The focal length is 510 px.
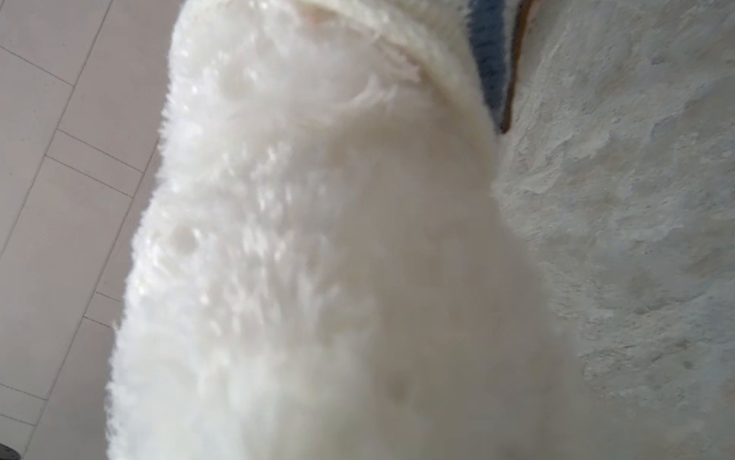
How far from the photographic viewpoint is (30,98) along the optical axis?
607mm

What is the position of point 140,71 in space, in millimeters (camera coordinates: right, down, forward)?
(-323, -210, 678)

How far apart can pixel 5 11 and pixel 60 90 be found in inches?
4.45

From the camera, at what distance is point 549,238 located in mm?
501

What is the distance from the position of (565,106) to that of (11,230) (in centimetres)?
67.2

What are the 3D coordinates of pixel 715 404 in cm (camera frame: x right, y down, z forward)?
(20.0, 9.8, 36.1)

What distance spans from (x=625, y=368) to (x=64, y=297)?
645 millimetres

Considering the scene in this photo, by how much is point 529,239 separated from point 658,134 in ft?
0.398

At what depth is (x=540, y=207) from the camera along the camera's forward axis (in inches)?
20.55

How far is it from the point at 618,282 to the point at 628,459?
0.119m

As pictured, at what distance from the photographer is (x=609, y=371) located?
1.357 ft

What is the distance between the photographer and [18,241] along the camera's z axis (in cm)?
61.2

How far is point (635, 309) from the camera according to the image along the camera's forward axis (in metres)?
0.419

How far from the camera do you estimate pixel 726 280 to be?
1.268 ft

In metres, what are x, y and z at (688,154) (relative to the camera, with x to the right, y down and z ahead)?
(0.225, -0.050, 0.442)

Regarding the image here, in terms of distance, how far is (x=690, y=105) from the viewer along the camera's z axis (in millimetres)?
458

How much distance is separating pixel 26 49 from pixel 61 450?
0.531 metres

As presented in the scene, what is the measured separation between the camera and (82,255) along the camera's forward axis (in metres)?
0.655
